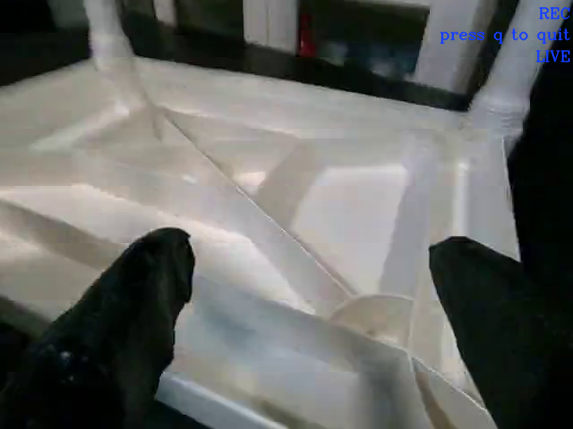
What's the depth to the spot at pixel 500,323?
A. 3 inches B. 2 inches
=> A
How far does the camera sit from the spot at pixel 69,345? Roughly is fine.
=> 2 inches
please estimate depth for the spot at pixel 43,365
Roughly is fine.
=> 2 inches
